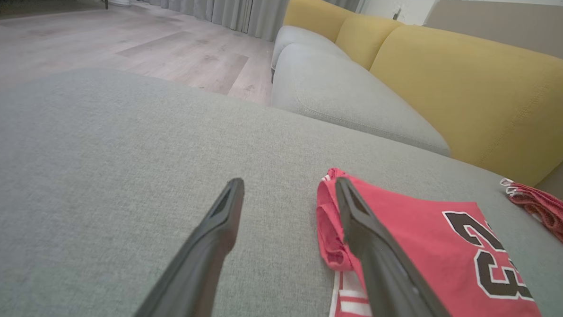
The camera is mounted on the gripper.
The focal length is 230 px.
Out of the spot at pixel (419,181) and the spot at pixel (162,58), which is closer in?
the spot at pixel (419,181)
From the camera, how far is the spot at pixel (136,149)? Roughly is fine. Write numbers in words.
ten inches
I'm trying to figure out if the spot at pixel (125,252) or the spot at pixel (97,306) is closer to the camera. Which?
the spot at pixel (97,306)
How far from the spot at pixel (446,195) is the spot at pixel (136,149)? Roughly is fine. Write numbers in words.
sixteen inches
What depth would a depth sensor at the camera report for the spot at pixel (221,14)? Roughly is fine. Write numbers in words.
one hundred thirty-one inches
Less than 29 inches between the lens and the spot at pixel (446,195)? Answer yes or no.
yes
